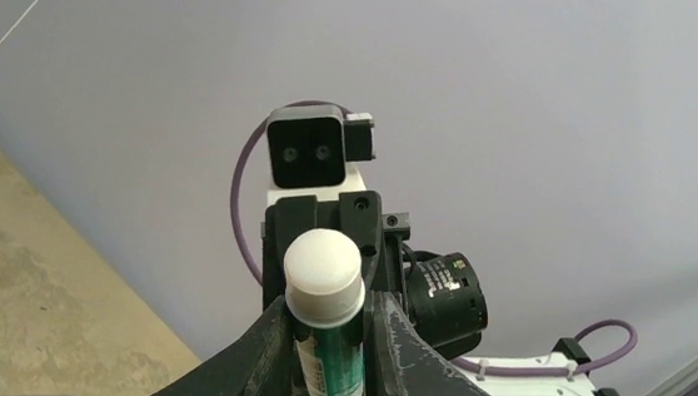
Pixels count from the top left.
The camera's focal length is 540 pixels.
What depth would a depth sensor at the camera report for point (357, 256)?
120 millimeters.

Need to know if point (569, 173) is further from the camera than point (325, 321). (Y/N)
Y.

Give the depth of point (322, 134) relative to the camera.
295 millimeters.

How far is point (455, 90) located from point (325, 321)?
660 millimeters.

